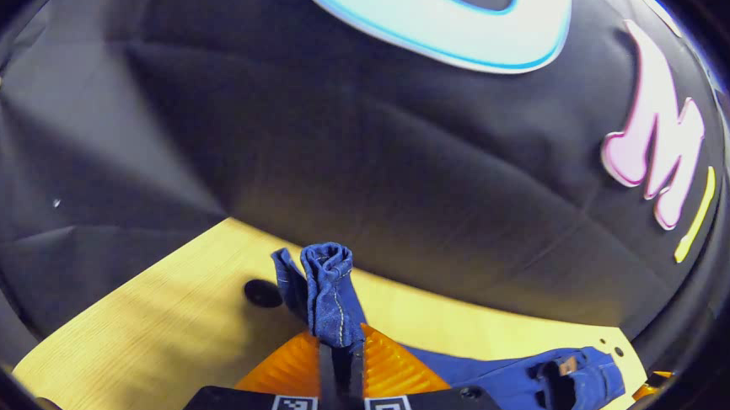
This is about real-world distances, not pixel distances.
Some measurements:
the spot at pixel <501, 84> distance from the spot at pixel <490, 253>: 0.253 metres.
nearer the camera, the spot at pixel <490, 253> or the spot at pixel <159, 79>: The spot at pixel <159, 79>.
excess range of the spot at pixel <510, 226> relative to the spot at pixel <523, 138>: 0.068 metres.
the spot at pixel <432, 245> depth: 0.361 metres.
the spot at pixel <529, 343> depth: 0.374 metres.
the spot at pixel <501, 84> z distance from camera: 0.223 metres.
